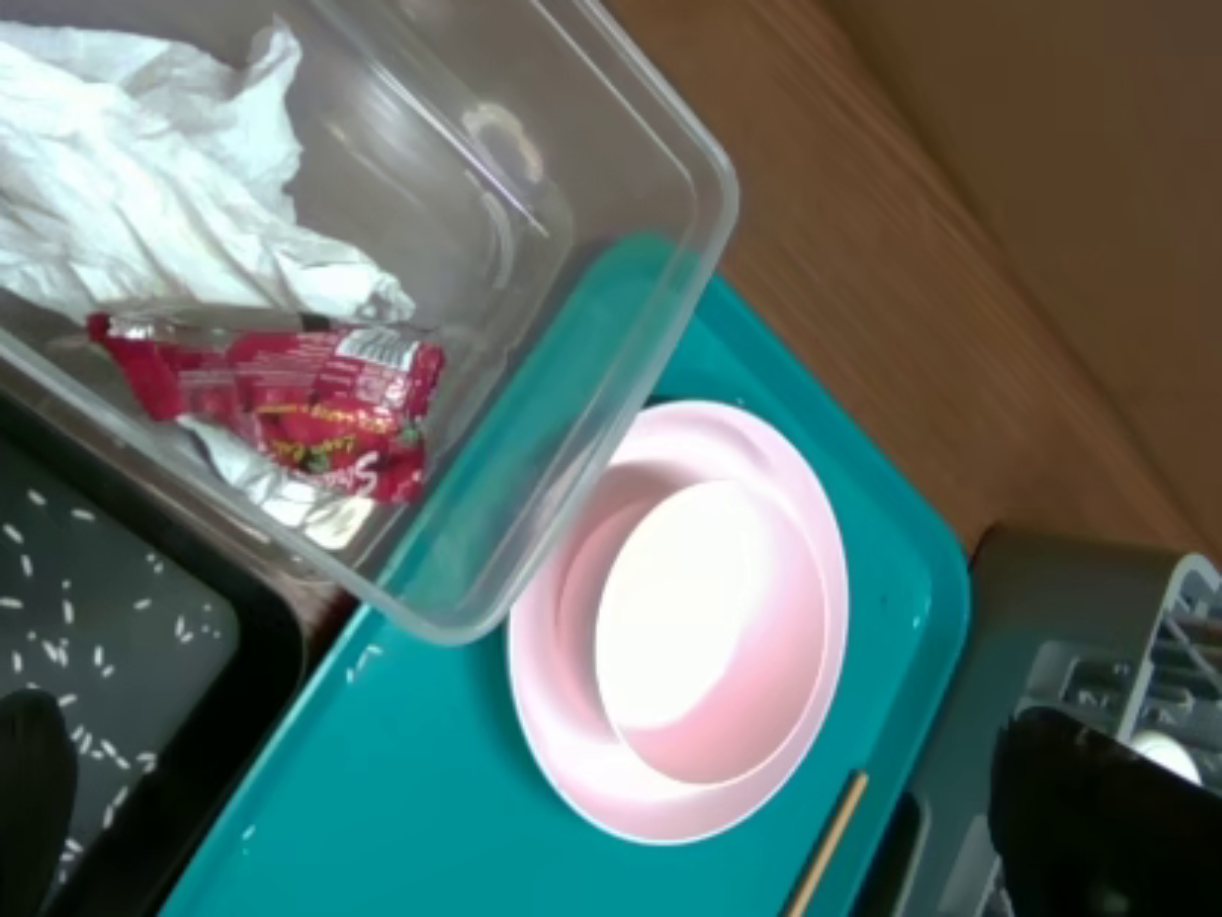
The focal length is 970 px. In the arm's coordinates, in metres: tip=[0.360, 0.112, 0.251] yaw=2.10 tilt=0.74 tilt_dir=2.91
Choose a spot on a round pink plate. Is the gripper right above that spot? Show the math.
Round pink plate: at (695, 443)
Spot straight below the gripper: (118, 540)
Offset right in the picture ≈ 0.233 m
Offset up in the picture ≈ 0.035 m
Picture right, in the arm's axes = (cos(yaw), sin(yaw)) = (cos(2.10), sin(2.10)) = (-0.505, 0.863)
Picture up, in the arm's axes = (-sin(yaw), cos(yaw)) = (-0.863, -0.505)
Move = offset right × picture right + offset up × picture up = 0.233 × (-0.505, 0.863) + 0.035 × (-0.863, -0.505) = (-0.148, 0.183) m
Target = tip + move = (0.360, 0.112) + (-0.148, 0.183) = (0.212, 0.295) m
Distance to move = √((-0.148)² + 0.183²) = 0.235 m
Lined up (within 0.02 m)? 0.235 ≥ 0.02, so no
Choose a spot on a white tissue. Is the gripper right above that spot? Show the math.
White tissue: at (90, 152)
Spot straight below the gripper: (118, 540)
Offset right in the picture ≈ -0.018 m
Offset up in the picture ≈ 0.112 m
Picture right, in the arm's axes = (cos(yaw), sin(yaw)) = (cos(2.10), sin(2.10)) = (-0.505, 0.863)
Picture up, in the arm's axes = (-sin(yaw), cos(yaw)) = (-0.863, -0.505)
Move = offset right × picture right + offset up × picture up = -0.018 × (-0.505, 0.863) + 0.112 × (-0.863, -0.505) = (-0.088, -0.072) m
Target = tip + move = (0.360, 0.112) + (-0.088, -0.072) = (0.272, 0.040) m
Distance to move = √((-0.088)² + (-0.072)²) = 0.114 m
Lined up (within 0.02 m)? 0.114 ≥ 0.02, so no
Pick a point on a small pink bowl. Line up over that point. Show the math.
Small pink bowl: at (707, 627)
Spot straight below the gripper: (118, 540)
Offset right in the picture ≈ 0.248 m
Offset up in the picture ≈ -0.048 m
Picture right, in the arm's axes = (cos(yaw), sin(yaw)) = (cos(2.10), sin(2.10)) = (-0.505, 0.863)
Picture up, in the arm's axes = (-sin(yaw), cos(yaw)) = (-0.863, -0.505)
Move = offset right × picture right + offset up × picture up = 0.248 × (-0.505, 0.863) + (-0.048) × (-0.863, -0.505) = (-0.084, 0.238) m
Target = tip + move = (0.360, 0.112) + (-0.084, 0.238) = (0.276, 0.350) m
Distance to move = √((-0.084)² + 0.238²) = 0.252 m
Lined up before the move (within 0.02 m)? 0.252 ≥ 0.02, so no
